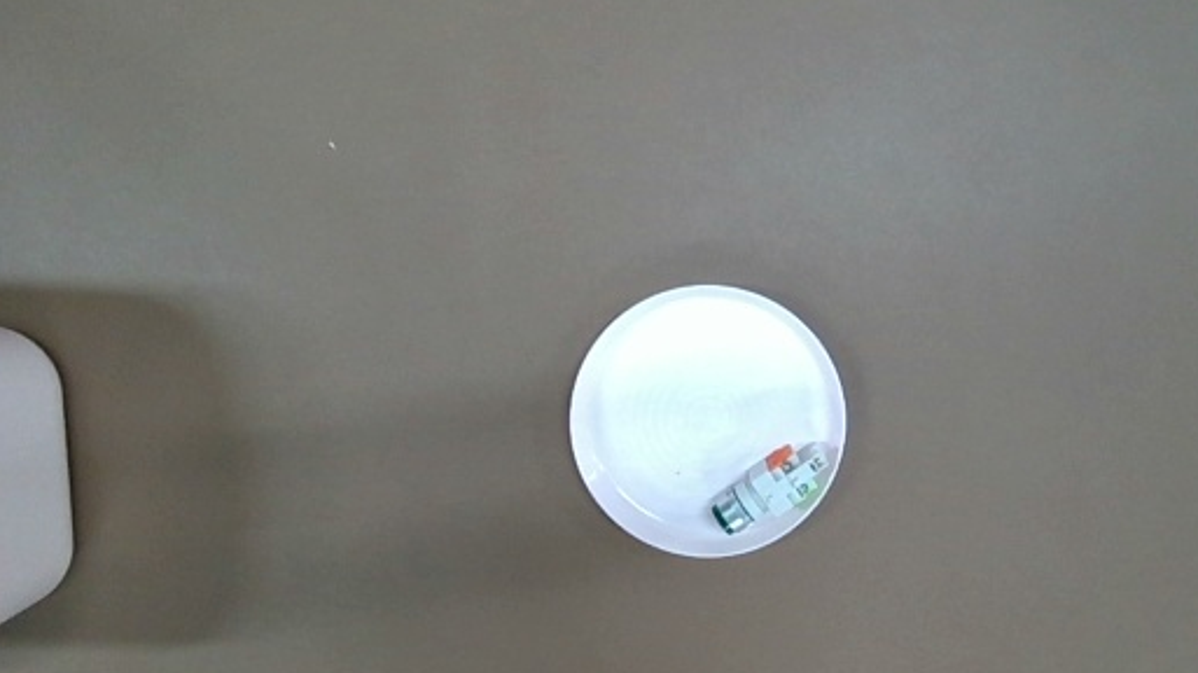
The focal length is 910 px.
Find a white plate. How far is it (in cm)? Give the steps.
Pixel: (704, 379)
Endpoints: (570, 421), (844, 421)
Span in pixels = 844 - 570 = 274 px
True span ≈ 18.4 cm
Depth = focal length × true span / span in pixels = 910 × 18.4 / 274 = 61.1 cm
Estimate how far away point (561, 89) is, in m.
0.59
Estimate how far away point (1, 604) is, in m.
0.56
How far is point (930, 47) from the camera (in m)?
0.59
